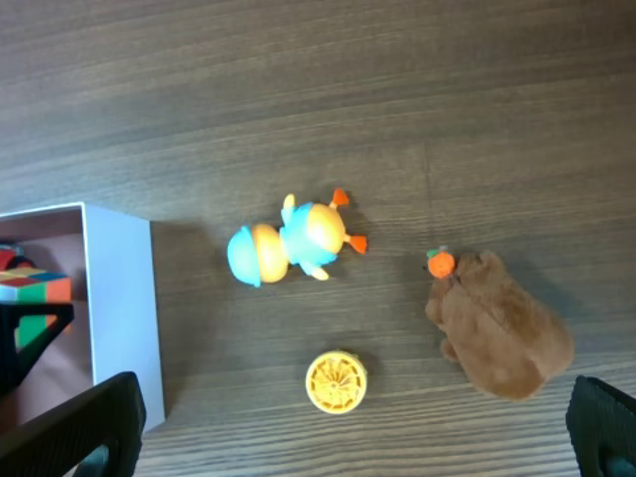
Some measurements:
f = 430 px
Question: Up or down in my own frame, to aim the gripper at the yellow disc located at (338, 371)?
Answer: Down

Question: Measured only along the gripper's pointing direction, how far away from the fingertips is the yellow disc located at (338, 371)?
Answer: Around 211 mm

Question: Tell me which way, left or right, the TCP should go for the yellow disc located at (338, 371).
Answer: Left

